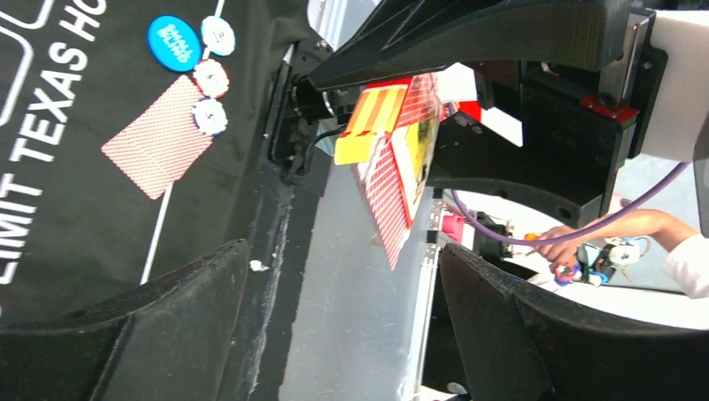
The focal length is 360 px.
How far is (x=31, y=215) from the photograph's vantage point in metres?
0.264

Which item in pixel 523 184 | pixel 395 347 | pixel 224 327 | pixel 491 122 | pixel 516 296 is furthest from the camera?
pixel 395 347

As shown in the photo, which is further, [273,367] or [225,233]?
[273,367]

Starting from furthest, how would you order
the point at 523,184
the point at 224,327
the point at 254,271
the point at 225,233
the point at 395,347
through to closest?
the point at 395,347 → the point at 254,271 → the point at 225,233 → the point at 523,184 → the point at 224,327

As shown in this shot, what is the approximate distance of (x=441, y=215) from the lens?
34.90 inches

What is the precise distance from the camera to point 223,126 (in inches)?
15.45

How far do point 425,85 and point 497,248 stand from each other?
0.969m

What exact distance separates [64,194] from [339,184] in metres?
0.354

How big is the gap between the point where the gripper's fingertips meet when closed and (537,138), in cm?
11.1

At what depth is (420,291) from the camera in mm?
814

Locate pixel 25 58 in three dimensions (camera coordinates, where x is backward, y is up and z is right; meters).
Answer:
(-0.260, 0.106, -0.235)

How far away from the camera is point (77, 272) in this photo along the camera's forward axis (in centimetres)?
28.8

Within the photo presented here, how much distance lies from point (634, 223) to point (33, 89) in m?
1.167

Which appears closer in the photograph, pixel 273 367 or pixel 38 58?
pixel 38 58

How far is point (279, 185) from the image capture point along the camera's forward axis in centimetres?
46.4

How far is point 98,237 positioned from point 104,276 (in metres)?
0.034

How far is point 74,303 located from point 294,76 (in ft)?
1.121

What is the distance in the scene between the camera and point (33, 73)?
264 mm

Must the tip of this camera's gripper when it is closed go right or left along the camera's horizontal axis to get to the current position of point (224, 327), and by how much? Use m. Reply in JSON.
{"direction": "left", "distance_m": 0.039}

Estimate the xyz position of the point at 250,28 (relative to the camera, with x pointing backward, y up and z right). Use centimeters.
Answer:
(-41.6, 20.3, -11.3)

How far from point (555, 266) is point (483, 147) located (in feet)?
2.879

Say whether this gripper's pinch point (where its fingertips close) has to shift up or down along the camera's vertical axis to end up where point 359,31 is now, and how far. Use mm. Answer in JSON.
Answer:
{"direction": "up", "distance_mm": 100}

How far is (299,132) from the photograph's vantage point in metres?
0.479

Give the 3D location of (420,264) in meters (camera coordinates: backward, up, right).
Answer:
(-0.811, -0.136, 0.162)

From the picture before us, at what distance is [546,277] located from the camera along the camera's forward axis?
99.0cm

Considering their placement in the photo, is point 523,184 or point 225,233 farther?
point 225,233

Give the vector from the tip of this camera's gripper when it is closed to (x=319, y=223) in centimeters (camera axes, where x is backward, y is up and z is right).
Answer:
(-38.0, -1.1, -3.9)
